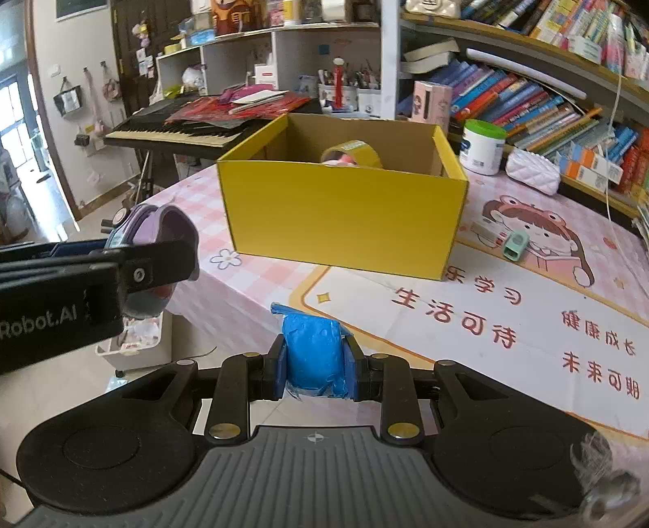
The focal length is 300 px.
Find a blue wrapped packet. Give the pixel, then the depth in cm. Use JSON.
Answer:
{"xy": [314, 354], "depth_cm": 12.6}

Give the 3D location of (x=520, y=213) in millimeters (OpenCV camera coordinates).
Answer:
(340, -88, 443)

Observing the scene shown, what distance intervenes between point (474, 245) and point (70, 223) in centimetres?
284.2

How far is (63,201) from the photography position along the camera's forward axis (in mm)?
1809

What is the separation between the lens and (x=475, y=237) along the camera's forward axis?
1.262 feet

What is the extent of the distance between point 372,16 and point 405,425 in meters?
0.918

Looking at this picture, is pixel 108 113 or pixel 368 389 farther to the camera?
pixel 108 113

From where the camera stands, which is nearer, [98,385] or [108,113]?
[98,385]

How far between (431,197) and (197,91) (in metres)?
1.339

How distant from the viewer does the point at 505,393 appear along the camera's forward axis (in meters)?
0.065

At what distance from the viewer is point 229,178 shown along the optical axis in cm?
28.9

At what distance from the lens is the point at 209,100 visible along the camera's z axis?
858mm

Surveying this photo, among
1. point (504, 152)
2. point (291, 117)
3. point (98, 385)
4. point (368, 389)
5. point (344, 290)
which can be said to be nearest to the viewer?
point (368, 389)

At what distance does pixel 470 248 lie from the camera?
0.365 m

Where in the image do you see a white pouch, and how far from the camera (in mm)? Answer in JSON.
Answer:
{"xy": [532, 171], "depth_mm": 499}

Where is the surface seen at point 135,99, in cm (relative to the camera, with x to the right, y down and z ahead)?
(-150.0, -133.6, 182.7)

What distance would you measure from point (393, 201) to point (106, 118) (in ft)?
8.851

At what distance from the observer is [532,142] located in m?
0.579

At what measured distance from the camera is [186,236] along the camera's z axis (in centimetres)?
14.3

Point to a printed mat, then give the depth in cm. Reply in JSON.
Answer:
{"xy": [508, 321], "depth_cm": 27.2}
